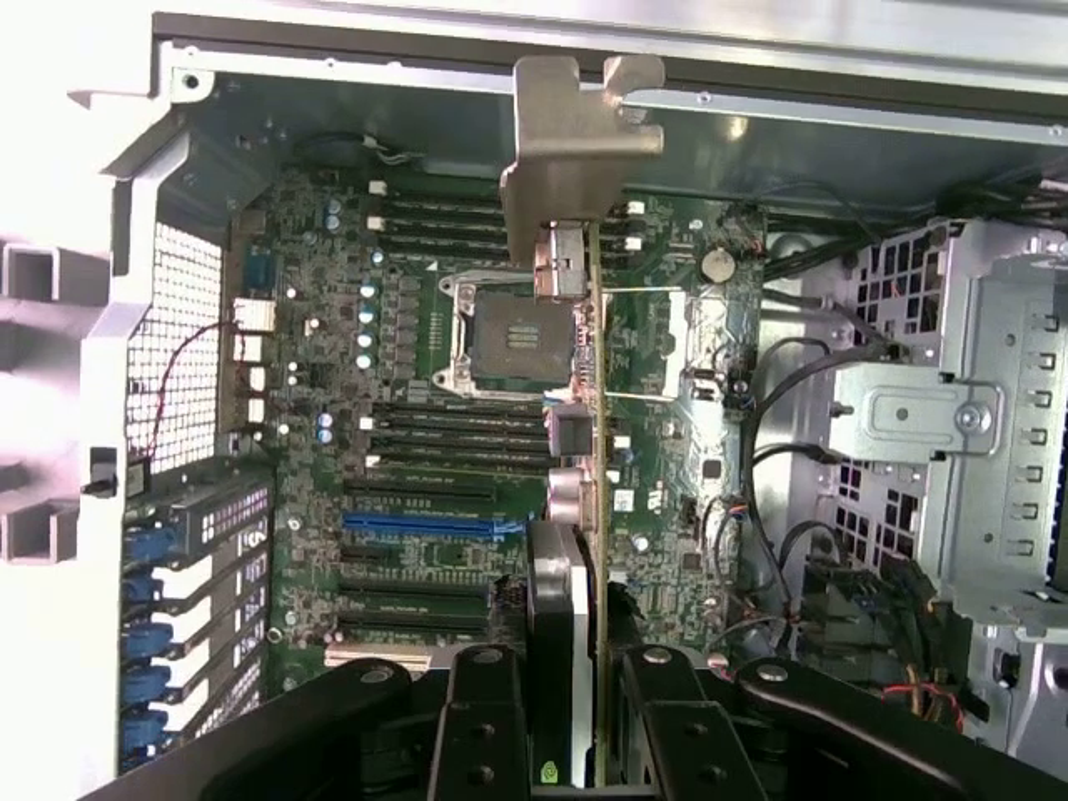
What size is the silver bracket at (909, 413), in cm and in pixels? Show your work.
Actual size ~ 8.4 cm
Opposite edges: (831, 408), (997, 420)
Apparent size = sqrt((997 - 831)**2 + (420 - 408)**2) = 166 px
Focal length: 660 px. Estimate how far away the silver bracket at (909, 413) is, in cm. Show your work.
Depth = focal length * actual size / apparent size = 660 * 8.4 / 166 = 33.4 cm
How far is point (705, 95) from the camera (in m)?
0.241
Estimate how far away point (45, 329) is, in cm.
39.5
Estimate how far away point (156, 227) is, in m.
0.253
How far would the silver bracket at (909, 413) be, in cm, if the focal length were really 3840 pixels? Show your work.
Depth = focal length * actual size / apparent size = 3840 * 8.4 / 166 = 194.3 cm
